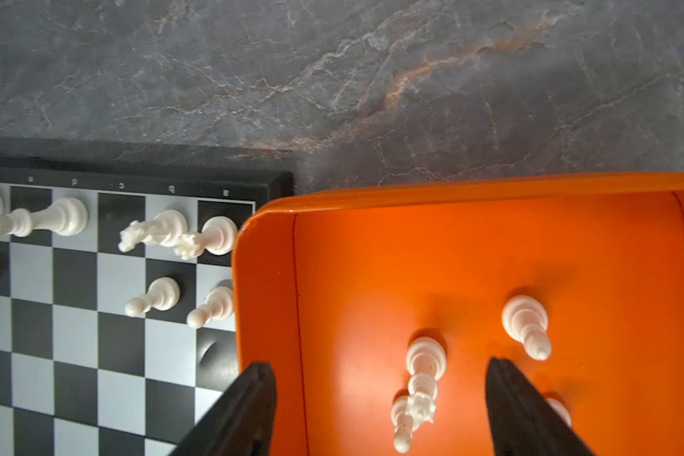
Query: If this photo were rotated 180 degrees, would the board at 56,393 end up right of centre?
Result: Yes.
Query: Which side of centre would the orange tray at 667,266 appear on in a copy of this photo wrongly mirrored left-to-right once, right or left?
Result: Left.
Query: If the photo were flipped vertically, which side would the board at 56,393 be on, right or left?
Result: Left.
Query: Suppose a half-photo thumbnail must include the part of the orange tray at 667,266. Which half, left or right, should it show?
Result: Right.
